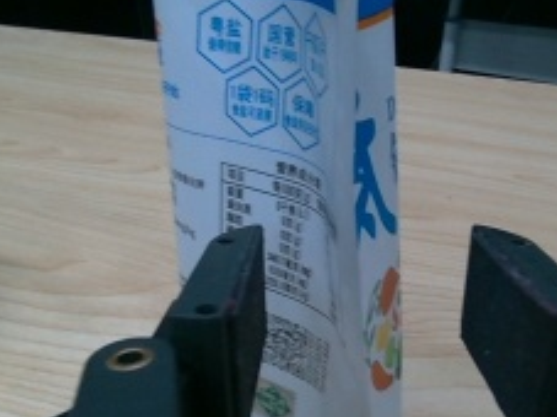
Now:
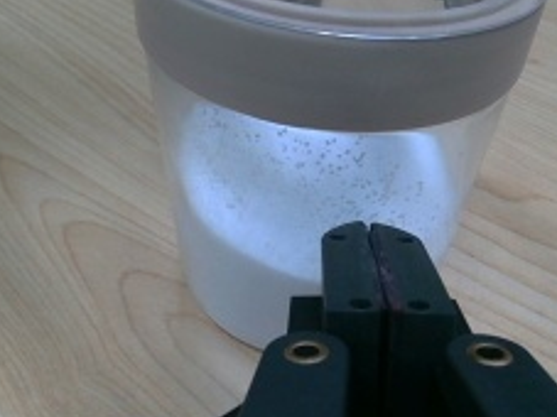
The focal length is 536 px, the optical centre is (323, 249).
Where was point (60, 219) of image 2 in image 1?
out of view
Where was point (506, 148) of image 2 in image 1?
[62, 233]
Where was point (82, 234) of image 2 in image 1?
out of view
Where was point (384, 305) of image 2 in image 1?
on the gripper
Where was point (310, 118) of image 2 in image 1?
out of view
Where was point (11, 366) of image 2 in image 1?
out of view
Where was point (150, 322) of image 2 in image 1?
out of view
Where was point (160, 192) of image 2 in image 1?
out of view
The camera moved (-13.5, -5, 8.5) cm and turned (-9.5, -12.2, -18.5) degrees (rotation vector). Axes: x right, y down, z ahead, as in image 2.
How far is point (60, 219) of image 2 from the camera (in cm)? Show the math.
Same point in image 1: out of view, so can't triangulate
Depth: about 17.1 cm
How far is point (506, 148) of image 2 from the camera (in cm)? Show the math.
Same point in image 1: (62, 233)
Lens distortion: small
Corrected for the turn = (62, 233) rotated by (9.5, 12.2, 18.5) degrees = (216, 87)
Disparity in x = 216 - 506 = -290 px
Pixels from centre = 216 - 323 = -107 px
Depth = (focal length * move right - pixels from centre * move ahead) / disparity = (536 * (-13.5) - (-107) * 8.5) / (-290) = (-7236 - (-909.5)) / (-290) = -6326.5 / (-290) = 21.8 cm
